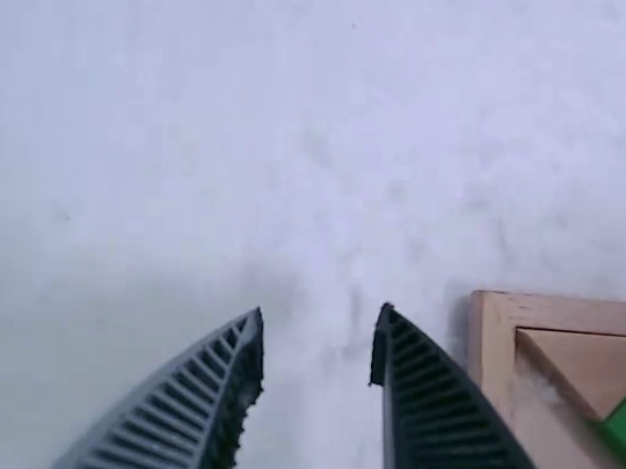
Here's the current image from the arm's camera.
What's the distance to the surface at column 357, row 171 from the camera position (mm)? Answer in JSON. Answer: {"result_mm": 160}
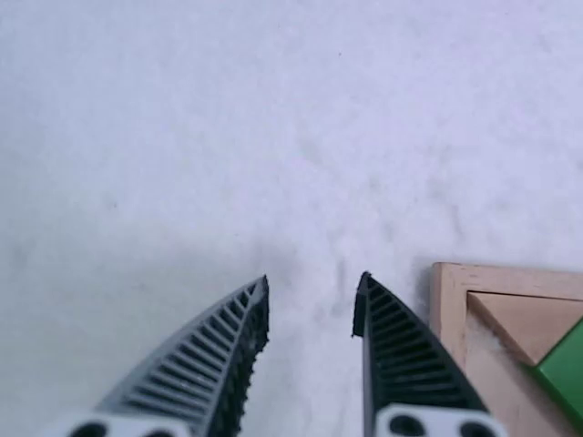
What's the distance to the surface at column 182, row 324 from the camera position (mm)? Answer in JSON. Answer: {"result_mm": 145}
